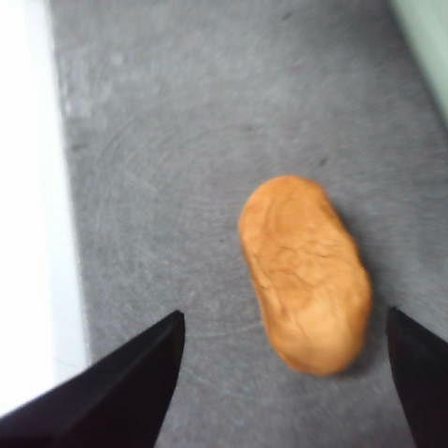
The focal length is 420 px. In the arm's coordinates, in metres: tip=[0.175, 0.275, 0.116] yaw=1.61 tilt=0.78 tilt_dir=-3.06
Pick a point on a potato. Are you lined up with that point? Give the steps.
Potato: at (311, 284)
Where the gripper would land if lowered straight down: (290, 345)
Error right in the picture ≈ 0.008 m
Error up in the picture ≈ 0.024 m
Picture right, in the arm's axes = (cos(yaw), sin(yaw)) = (cos(1.61), sin(1.61)) = (-0.039, 0.999)
Picture up, in the arm's axes = (-sin(yaw), cos(yaw)) = (-0.999, -0.039)
Move = error right × picture right + error up × picture up = 0.008 × (-0.039, 0.999) + 0.024 × (-0.999, -0.039) = (-0.024, 0.007) m
Target = tip + move = (0.175, 0.275) + (-0.024, 0.007) = (0.151, 0.282) m
Length of the move = √((-0.024)² + 0.007²) = 0.025 m
Lined up (within 0.02 m)? 0.025 ≥ 0.02, so no
